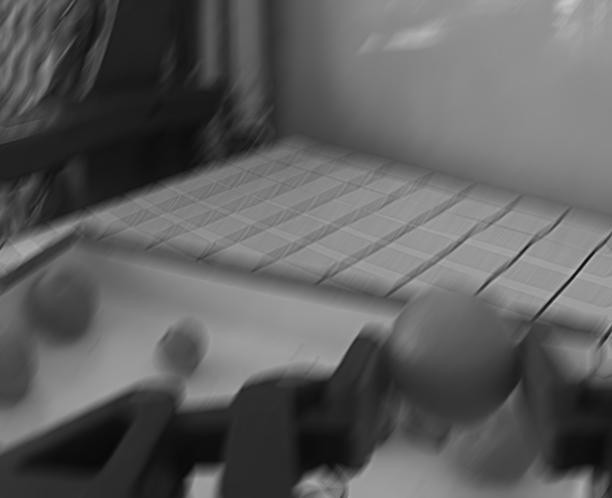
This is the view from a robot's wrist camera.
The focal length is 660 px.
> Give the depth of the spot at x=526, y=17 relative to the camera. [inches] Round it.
approx. 22 in
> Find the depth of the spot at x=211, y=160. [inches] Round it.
approx. 32 in
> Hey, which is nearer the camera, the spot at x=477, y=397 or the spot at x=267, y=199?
the spot at x=477, y=397
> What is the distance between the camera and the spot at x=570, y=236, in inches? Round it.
approx. 20 in
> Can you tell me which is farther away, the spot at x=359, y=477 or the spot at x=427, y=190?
the spot at x=427, y=190
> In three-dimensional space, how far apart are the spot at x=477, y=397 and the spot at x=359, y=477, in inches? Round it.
approx. 7 in
